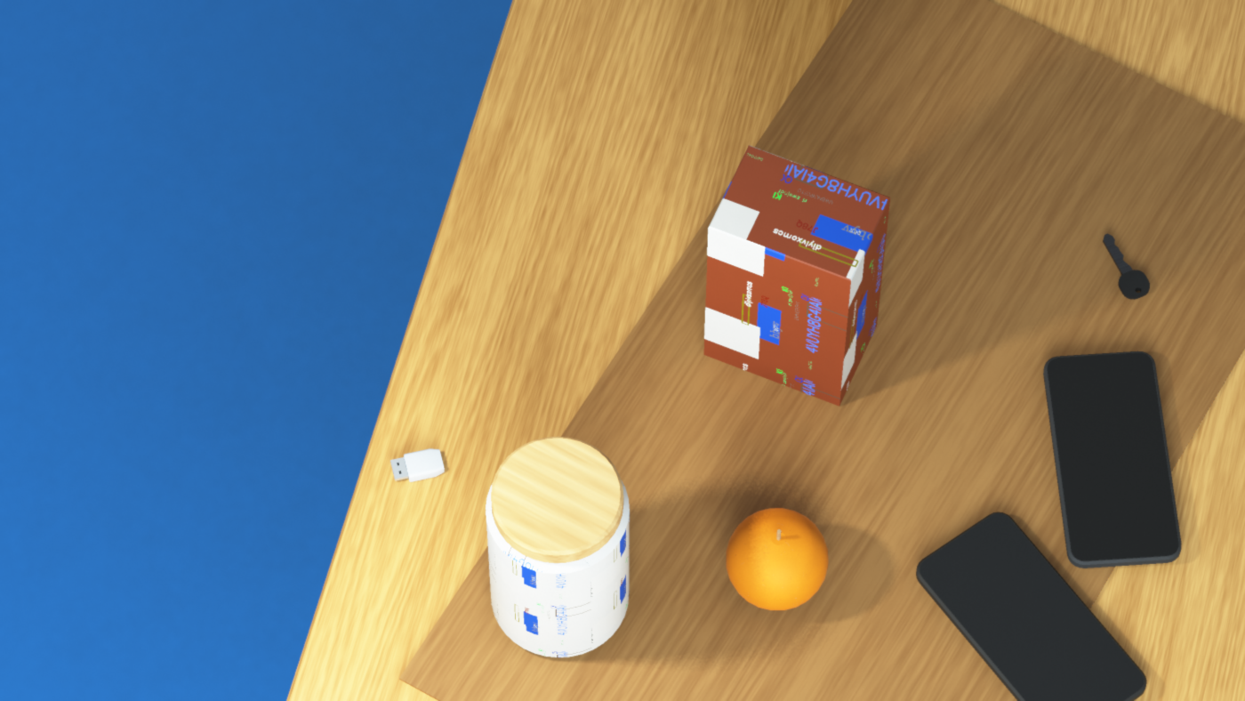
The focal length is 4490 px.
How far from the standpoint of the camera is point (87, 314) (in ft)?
12.433

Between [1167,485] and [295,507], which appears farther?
[295,507]

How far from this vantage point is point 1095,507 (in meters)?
2.847

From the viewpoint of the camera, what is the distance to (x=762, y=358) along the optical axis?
9.444 ft

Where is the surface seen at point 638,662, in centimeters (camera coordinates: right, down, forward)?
(1.0, 19.5, 280.5)

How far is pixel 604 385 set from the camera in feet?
9.507

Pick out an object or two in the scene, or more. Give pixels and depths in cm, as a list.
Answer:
- plug [418,465]: 286.2 cm
- jar [558,547]: 268.0 cm

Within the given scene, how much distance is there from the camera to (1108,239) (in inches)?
115.99

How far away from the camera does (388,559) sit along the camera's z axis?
9.319 feet

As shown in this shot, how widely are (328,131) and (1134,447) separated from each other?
119.0 centimetres

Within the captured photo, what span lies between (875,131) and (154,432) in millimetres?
957

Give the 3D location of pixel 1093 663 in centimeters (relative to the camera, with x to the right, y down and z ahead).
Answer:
(29.3, 19.5, 279.6)

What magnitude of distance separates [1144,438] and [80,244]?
124.9 centimetres

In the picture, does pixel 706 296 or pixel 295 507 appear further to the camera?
pixel 295 507

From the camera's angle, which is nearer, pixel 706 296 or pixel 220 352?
pixel 706 296

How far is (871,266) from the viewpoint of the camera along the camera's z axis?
280.0cm

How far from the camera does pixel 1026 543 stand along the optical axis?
2835 mm

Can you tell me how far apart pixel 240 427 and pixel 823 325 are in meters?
1.035
